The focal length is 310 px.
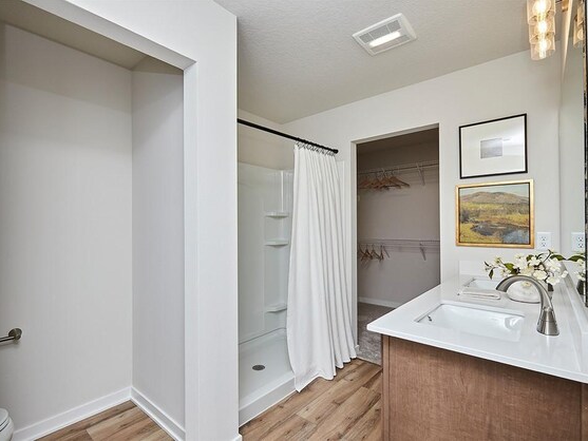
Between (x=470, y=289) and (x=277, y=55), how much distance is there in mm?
2023

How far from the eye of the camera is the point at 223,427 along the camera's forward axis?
168cm

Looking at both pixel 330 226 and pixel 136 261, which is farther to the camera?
pixel 330 226

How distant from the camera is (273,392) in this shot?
7.22 ft

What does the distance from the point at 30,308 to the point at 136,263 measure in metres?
0.66

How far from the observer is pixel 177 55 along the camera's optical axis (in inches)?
59.9

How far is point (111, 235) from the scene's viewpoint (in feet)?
7.26

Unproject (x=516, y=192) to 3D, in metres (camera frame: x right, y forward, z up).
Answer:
(1.60, 2.28, 0.20)

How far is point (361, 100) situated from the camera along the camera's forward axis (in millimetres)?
3026

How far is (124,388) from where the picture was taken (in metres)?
2.25

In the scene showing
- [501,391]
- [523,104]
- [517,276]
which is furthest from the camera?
[523,104]

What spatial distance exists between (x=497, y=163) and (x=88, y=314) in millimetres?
3140

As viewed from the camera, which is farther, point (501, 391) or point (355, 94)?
point (355, 94)

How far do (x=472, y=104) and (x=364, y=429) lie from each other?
2.44 m

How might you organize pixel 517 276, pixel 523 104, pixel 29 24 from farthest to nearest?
pixel 523 104
pixel 29 24
pixel 517 276

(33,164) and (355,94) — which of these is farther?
(355,94)

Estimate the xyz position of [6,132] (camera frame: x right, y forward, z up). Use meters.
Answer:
(-1.70, 1.77, 0.52)

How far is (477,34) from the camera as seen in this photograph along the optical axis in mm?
2052

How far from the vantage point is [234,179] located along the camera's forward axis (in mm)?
1774

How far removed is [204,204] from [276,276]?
198cm

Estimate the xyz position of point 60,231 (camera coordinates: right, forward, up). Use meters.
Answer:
(-1.53, 1.97, -0.07)

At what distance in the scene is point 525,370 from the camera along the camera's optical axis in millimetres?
1119

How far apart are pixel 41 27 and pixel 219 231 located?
5.47ft
